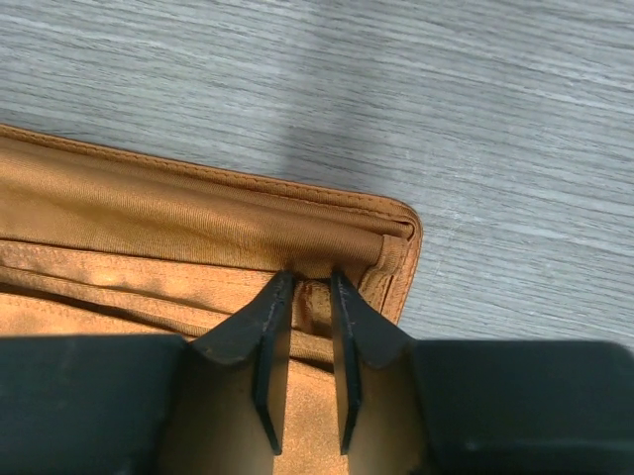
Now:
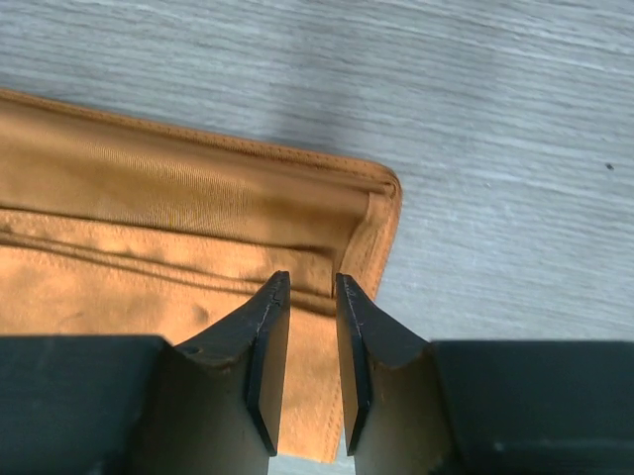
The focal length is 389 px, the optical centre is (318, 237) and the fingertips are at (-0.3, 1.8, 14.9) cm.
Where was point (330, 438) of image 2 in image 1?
out of view
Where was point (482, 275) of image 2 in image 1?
[517, 336]
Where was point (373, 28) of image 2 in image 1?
[407, 70]
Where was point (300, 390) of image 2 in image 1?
[311, 461]
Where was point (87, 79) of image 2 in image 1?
[95, 118]
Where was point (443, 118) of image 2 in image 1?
[480, 168]
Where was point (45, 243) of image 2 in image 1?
[37, 278]
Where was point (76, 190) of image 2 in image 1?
[71, 224]
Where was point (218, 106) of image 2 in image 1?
[234, 149]
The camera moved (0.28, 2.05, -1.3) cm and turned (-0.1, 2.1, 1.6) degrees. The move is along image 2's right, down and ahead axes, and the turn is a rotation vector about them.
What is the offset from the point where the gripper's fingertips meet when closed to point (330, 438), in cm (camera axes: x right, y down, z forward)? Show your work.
In image 1: out of view, so can't triangulate
Depth: about 19.3 cm
Right of the camera = (x - centre x) * depth / focal length = (330 - 318) * 19.3 / 389 = 0.6 cm
Down from the camera = (y - centre y) * depth / focal length = (438 - 237) * 19.3 / 389 = 10.0 cm
Offset = (right, down, depth) - fingertips = (0.6, 10.0, 19.3) - (-0.3, 1.8, 14.9) = (0.9, 8.2, 4.4) cm
Between the fingers? no
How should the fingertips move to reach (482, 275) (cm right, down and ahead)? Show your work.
In image 1: (517, 336)
Lens distortion: small
Corrected for the turn = (517, 336) rotated by (0.1, -2.1, -1.6) degrees = (502, 328)
Shift in y = 328 - 275 = 53 px
Pixels from centre = 328 - 237 = 91 px
Depth = (focal length * move down - pixels from centre * move ahead) / shift = (389 * 2.05 - 91 * (-1.3)) / 53 = (797.45 - (-118.3)) / 53 = 915.75 / 53 = 17.3 cm
Right of the camera = (x - centre x) * depth / focal length = (482 - 318) * 17.3 / 389 = 7.3 cm
Down from the camera = (y - centre y) * depth / focal length = (275 - 237) * 17.3 / 389 = 1.7 cm
Offset = (right, down, depth) - fingertips = (7.3, 1.7, 17.3) - (-0.3, 1.8, 14.9) = (7.6, -0.1, 2.4) cm
Between the fingers? no
